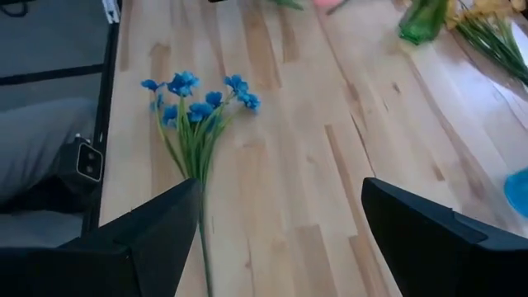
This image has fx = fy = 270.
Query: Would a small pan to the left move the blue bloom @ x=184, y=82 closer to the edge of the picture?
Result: no
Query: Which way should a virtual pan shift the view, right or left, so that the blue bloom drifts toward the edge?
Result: right
